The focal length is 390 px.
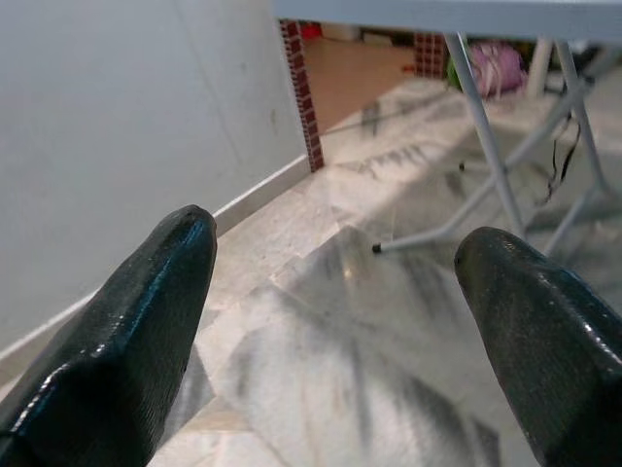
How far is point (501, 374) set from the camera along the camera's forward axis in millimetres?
83

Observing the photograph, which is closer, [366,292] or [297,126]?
[366,292]

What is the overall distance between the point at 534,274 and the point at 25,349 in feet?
4.261

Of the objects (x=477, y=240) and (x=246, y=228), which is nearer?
(x=477, y=240)

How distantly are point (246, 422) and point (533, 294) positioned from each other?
3.013 ft

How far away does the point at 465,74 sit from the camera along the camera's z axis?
72.2 centimetres

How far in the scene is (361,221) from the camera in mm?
1273

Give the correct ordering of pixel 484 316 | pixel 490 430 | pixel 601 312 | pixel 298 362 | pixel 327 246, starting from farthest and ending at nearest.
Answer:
pixel 327 246 > pixel 298 362 > pixel 490 430 > pixel 484 316 > pixel 601 312

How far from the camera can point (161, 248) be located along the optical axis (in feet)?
0.250

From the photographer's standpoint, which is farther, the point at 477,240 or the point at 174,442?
the point at 174,442

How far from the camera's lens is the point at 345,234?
1.240m

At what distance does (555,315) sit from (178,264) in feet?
0.223

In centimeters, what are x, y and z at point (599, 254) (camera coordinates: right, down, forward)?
(73.4, 5.9, 100.9)

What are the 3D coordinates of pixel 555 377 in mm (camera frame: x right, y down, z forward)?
(41, 25, 67)

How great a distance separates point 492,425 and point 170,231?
0.888m

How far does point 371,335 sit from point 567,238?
60.2cm

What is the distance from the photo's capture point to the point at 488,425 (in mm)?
784

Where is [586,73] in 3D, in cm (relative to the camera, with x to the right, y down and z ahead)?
(46.6, -26.8, 67.0)

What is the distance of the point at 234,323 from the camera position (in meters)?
1.067

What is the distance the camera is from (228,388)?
933mm

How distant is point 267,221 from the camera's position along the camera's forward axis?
1.359 m

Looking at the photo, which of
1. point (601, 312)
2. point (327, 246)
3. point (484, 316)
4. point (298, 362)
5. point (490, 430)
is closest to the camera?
point (601, 312)

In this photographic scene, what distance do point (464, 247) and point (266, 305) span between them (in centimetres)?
102.1
